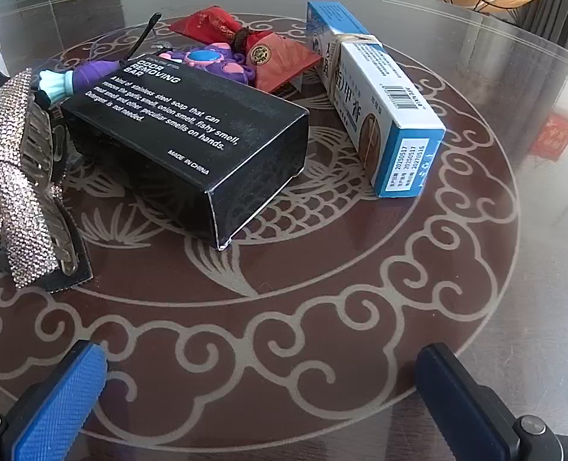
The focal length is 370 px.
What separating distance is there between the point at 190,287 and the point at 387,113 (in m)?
0.099

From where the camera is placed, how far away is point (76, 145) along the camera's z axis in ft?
0.528

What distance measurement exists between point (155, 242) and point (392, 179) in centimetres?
10.1

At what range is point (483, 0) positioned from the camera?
1.283m

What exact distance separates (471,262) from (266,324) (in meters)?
0.090

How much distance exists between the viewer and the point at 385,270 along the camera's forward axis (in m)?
0.137

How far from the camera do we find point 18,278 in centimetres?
9.5

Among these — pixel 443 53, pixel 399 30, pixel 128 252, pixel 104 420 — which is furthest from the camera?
pixel 399 30

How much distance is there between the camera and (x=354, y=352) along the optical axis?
117mm

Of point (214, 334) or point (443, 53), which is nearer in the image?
point (214, 334)

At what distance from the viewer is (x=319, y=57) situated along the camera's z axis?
20.3cm

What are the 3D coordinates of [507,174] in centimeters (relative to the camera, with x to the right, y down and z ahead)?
(12.8, -3.3, 18.0)

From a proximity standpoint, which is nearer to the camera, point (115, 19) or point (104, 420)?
point (104, 420)

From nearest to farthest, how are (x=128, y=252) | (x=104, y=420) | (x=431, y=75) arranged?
(x=104, y=420) < (x=128, y=252) < (x=431, y=75)

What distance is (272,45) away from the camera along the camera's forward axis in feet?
0.655

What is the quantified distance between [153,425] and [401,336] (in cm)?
8.8

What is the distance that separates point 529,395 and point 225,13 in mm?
278

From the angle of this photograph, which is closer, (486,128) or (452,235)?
(452,235)

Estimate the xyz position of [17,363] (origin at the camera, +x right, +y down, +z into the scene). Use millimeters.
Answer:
(-97, 49, 102)

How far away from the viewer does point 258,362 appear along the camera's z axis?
11.3 cm

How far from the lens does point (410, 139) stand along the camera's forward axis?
13.2 cm

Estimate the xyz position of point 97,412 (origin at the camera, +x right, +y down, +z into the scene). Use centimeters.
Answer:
(-5.9, 5.9, 9.7)
